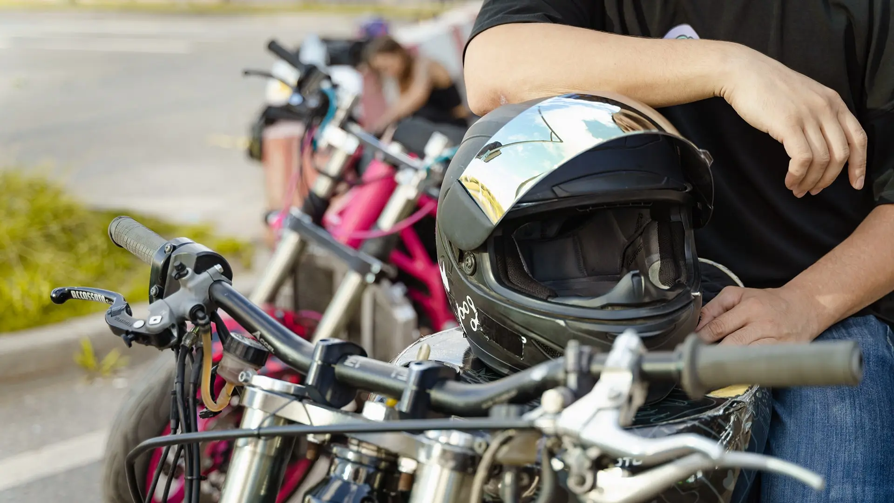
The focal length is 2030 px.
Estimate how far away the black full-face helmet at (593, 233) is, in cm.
217.1
